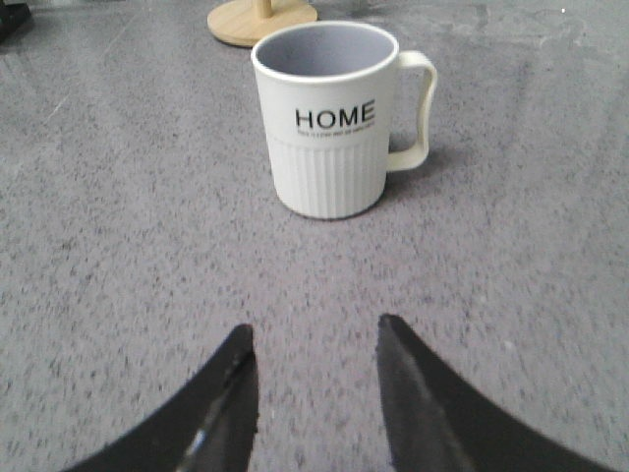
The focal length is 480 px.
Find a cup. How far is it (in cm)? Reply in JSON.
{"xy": [355, 83], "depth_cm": 24.8}
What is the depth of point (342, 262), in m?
0.284
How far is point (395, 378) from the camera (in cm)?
9.3
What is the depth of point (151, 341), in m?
0.249
